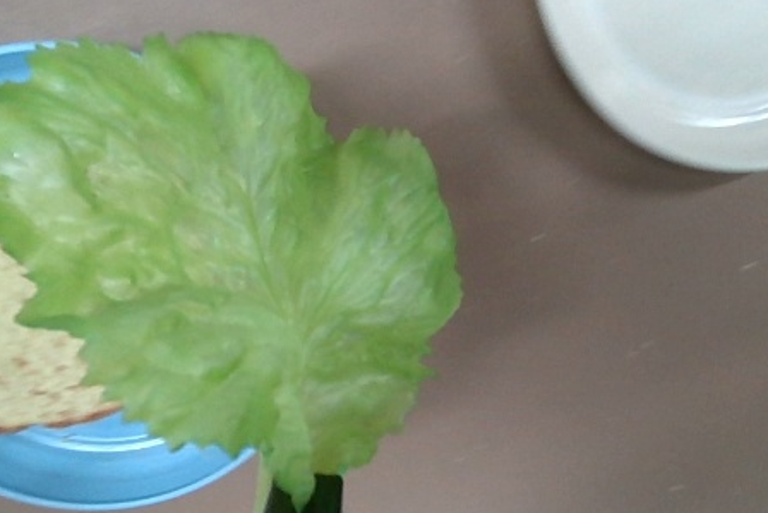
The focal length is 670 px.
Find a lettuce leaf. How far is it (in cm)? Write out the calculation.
Position in the image: (249, 270)
Endpoints: (106, 395), (306, 82)
Size in pixels = sqrt((306 - 106)^2 + (395 - 82)^2) = 371 px
Actual size ≈ 7.5 cm
Depth = focal length * actual size / size in pixels = 670 * 7.5 / 371 = 13.5 cm
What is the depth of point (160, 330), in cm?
13.2
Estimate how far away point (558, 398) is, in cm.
32.9
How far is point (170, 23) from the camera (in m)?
0.266
